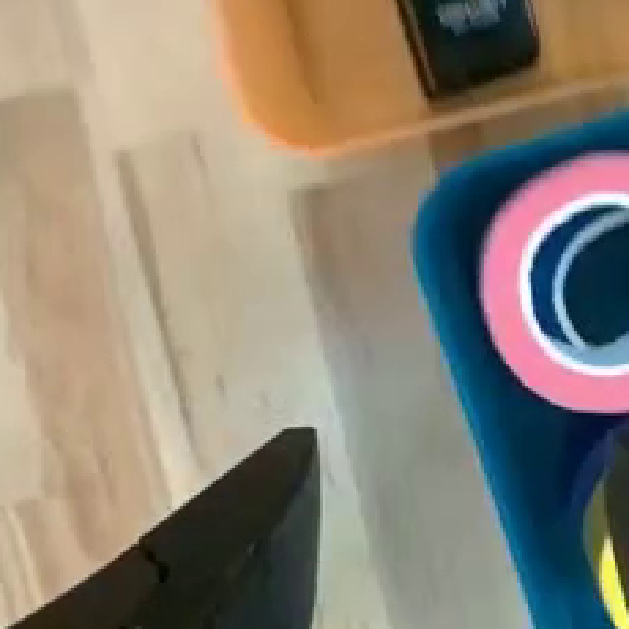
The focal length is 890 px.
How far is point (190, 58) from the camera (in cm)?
25.4
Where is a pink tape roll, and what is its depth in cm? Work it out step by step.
Pixel: (613, 378)
Edges: (608, 154), (608, 411)
Size in the image = 411 - 154 = 257 px
True size ≈ 6.1 cm
Distance from the camera = focal length * true size / size in the image = 890 * 6.1 / 257 = 21.1 cm
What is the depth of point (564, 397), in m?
0.213
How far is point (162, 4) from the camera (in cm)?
25.2
